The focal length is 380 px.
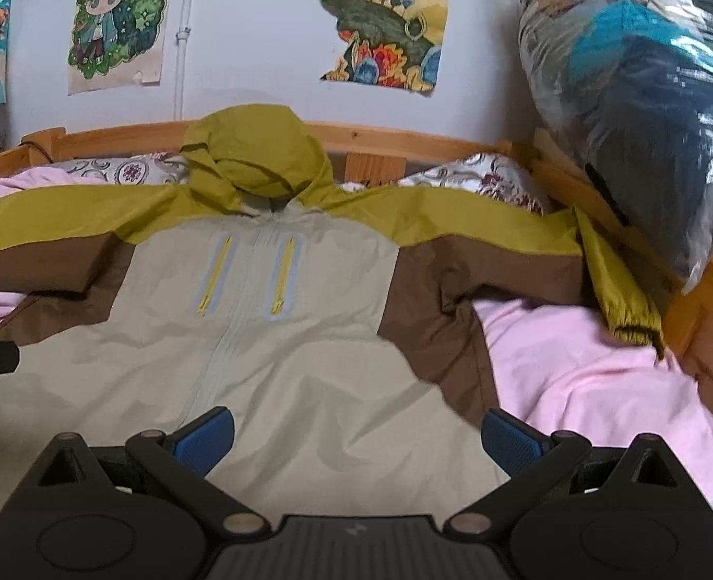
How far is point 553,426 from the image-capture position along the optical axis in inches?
11.31

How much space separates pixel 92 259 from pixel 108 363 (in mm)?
178

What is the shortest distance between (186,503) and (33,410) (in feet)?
1.082

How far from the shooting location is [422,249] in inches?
19.93

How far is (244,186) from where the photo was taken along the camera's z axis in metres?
0.615

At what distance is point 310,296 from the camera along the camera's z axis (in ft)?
1.591

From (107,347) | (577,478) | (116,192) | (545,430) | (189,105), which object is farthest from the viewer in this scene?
(189,105)

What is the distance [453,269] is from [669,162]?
0.286m

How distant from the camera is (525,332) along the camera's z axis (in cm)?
39.1

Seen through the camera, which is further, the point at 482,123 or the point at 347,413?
the point at 482,123

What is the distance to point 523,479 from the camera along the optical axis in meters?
0.065

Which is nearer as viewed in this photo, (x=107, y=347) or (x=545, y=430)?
(x=545, y=430)

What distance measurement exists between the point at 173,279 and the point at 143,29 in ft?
1.960

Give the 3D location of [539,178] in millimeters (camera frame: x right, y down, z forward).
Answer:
(359, -224, 680)

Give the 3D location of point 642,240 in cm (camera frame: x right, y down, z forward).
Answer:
(39.2, -7.5, 42.3)

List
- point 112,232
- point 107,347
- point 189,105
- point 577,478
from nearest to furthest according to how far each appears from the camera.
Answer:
1. point 577,478
2. point 107,347
3. point 112,232
4. point 189,105

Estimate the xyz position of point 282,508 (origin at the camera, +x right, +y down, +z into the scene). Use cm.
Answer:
(-4.6, 13.3, 20.8)

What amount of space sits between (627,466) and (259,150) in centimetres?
65.4

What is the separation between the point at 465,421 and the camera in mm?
310

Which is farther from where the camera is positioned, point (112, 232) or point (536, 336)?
point (112, 232)

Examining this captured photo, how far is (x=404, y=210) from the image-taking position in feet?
1.936

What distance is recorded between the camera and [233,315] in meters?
0.451

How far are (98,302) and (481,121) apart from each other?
80.1 centimetres
